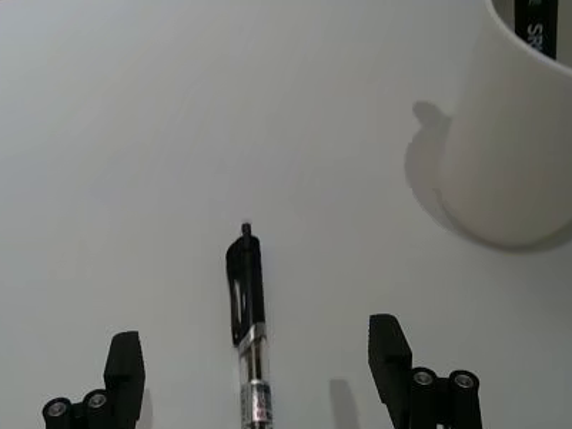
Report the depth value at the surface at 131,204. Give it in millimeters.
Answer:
Roughly 275 millimeters.
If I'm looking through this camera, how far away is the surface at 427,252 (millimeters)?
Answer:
That's 279 millimeters.
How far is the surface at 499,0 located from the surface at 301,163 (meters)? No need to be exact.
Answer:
About 0.12 meters apart.
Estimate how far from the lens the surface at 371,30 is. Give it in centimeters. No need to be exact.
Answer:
The surface at 371,30 sits about 37 centimeters away.
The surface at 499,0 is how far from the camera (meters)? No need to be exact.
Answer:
Maybe 0.22 meters.
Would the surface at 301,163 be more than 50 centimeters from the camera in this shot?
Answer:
No
